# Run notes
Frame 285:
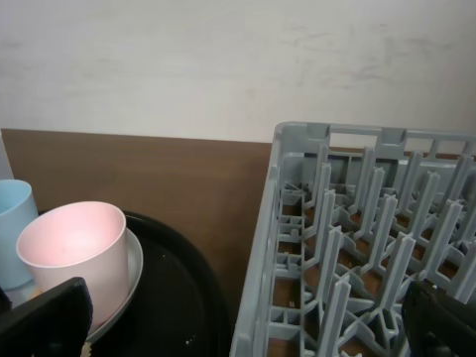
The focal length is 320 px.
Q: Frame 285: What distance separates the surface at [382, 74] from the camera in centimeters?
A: It's roughly 53.6 centimeters from the lens.
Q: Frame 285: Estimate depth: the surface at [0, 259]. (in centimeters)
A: 28.1 centimeters from the camera.
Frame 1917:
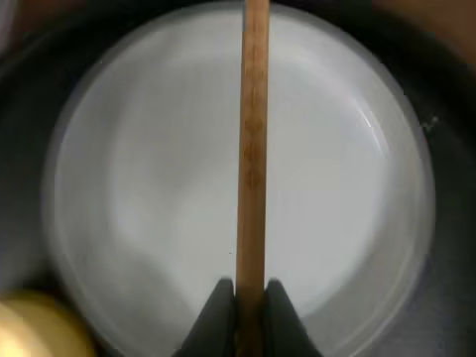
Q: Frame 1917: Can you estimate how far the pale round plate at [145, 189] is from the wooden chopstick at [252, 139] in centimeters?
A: It comes to 11.1 centimeters.
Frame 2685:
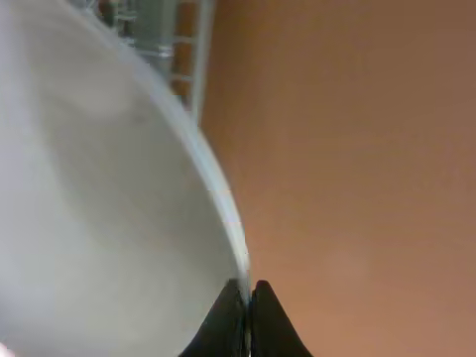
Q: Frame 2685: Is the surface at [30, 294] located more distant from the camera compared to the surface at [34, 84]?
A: yes
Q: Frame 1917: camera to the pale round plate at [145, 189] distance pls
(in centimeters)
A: It's roughly 18.0 centimeters from the lens.
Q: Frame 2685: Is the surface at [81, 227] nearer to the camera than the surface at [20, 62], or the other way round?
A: The closer one is the surface at [20, 62].
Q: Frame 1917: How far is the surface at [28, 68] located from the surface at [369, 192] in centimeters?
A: I'd say 20.5 centimeters.
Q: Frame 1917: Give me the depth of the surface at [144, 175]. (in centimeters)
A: Somewhere near 18.0 centimeters.
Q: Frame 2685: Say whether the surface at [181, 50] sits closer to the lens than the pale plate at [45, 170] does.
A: no
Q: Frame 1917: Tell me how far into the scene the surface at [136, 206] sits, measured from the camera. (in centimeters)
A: That's 18.0 centimeters.
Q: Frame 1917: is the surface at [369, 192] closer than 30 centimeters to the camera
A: yes
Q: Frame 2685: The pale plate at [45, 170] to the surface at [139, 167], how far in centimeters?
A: Best guess: 4.8 centimeters.
